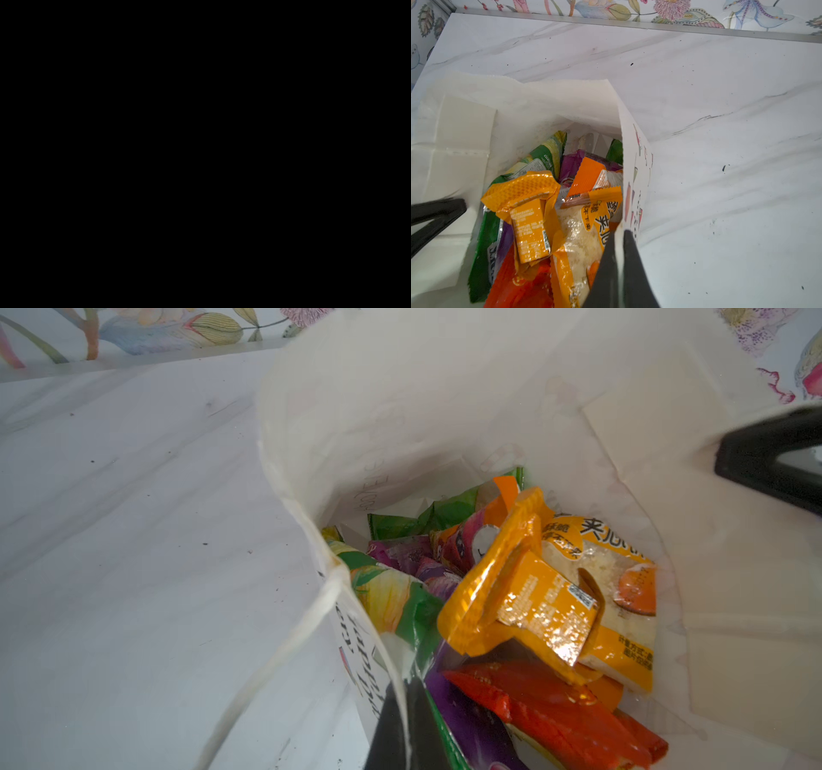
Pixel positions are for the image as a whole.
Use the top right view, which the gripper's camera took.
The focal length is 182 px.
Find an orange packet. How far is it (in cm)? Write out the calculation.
Pixel: (532, 211)
Edge pixels: (513, 179), (550, 252)
Apparent size = √((550 - 513)² + (252 - 179)²) = 82 px
Actual size ≈ 6.2 cm
Depth = focal length · actual size / apparent size = 182 · 6.2 / 82 = 13.8 cm
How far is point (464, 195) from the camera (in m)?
0.160
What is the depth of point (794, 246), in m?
0.334
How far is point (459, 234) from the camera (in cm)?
16.5
